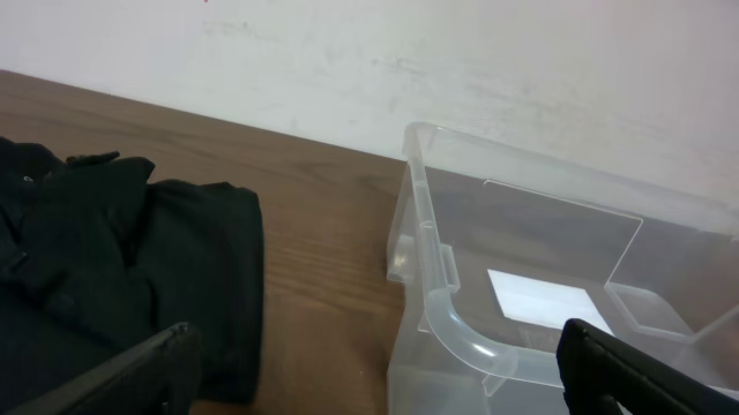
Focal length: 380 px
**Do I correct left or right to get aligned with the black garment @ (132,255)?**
left

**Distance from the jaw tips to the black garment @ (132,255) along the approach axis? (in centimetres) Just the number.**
13.3

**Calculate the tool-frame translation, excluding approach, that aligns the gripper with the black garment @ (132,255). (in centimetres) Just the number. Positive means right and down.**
-15.6, 6.2

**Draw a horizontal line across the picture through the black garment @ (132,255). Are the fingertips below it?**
yes

